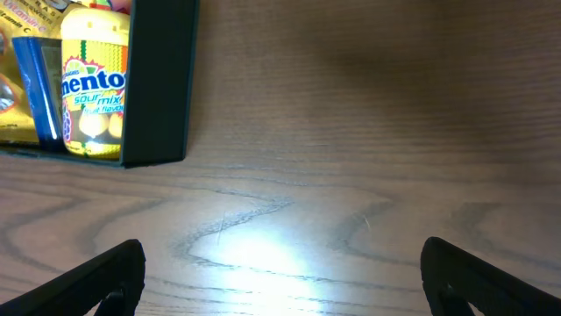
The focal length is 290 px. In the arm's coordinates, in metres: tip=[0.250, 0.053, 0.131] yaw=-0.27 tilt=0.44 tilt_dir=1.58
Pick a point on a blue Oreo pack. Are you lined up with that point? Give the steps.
Blue Oreo pack: at (38, 49)
Spot straight below the gripper: (300, 197)
Gap right in the picture ≈ -0.170 m
Gap up in the picture ≈ 0.104 m
Picture right, in the arm's axes = (cos(yaw), sin(yaw)) = (cos(-0.27), sin(-0.27)) = (0.964, -0.267)
Picture up, in the arm's axes = (-sin(yaw), cos(yaw)) = (0.267, 0.964)
Move = gap right × picture right + gap up × picture up = -0.170 × (0.964, -0.267) + 0.104 × (0.267, 0.964) = (-0.136, 0.146) m
New position = tip + move = (0.250, 0.053) + (-0.136, 0.146) = (0.114, 0.199) m
Distance to move = √((-0.136)² + 0.146²) = 0.200 m
Lined up (within 0.02 m)? 0.200 ≥ 0.02, so no
